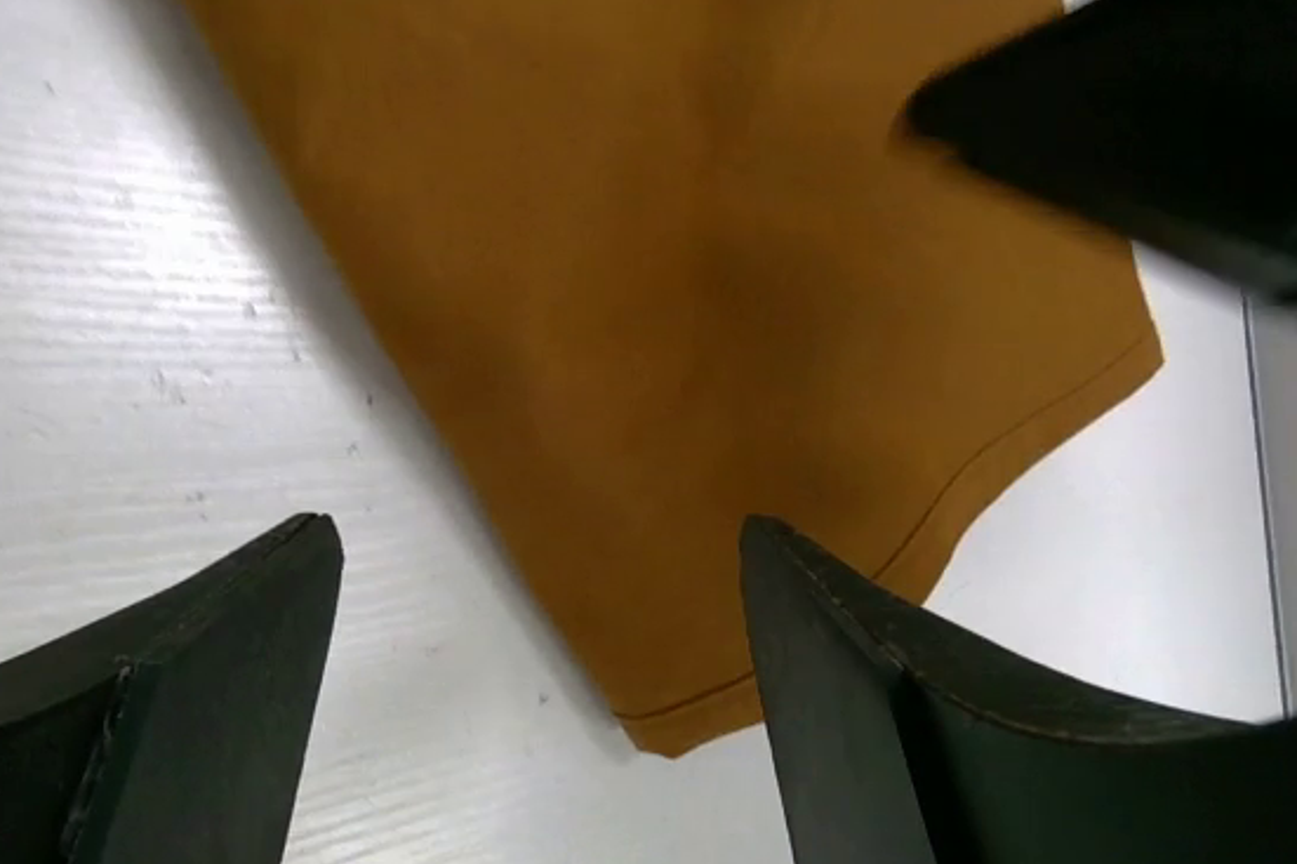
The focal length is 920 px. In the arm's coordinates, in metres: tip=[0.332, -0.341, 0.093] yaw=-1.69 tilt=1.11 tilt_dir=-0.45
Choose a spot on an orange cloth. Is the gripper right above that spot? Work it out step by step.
Orange cloth: pixel (575, 100)
Going straight down, the gripper lands at: (361, 536)
Offset right in the image ≈ 0.038 m
Offset up in the image ≈ 0.104 m
Image right, in the arm's axes = (cos(yaw), sin(yaw)) = (cos(-1.69), sin(-1.69)) = (-0.119, -0.993)
Image up, in the arm's axes = (-sin(yaw), cos(yaw)) = (0.993, -0.119)
Move = offset right · image right + offset up · image up = 0.038 · (-0.119, -0.993) + 0.104 · (0.993, -0.119) = (0.099, -0.050) m
New position = tip + move = (0.332, -0.341) + (0.099, -0.050) = (0.431, -0.391) m
Distance to move = √(0.099² + (-0.050)²) = 0.111 m
Lined up (within 0.02 m)? 0.111 ≥ 0.02, so no
